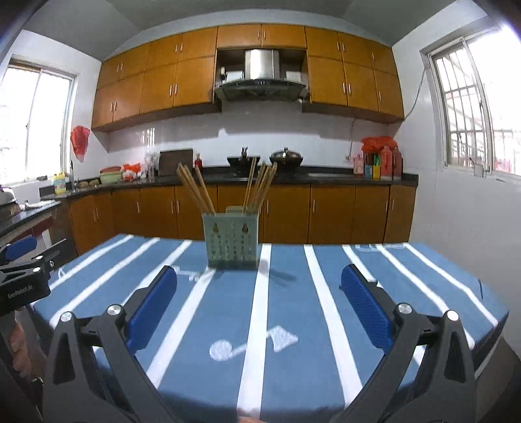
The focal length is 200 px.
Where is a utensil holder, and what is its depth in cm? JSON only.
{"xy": [230, 232], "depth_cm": 46.2}
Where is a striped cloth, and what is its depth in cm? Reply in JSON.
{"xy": [274, 344], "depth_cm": 25.5}
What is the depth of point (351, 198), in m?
1.600
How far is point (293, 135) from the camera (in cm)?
201.8
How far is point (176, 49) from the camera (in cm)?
143.7
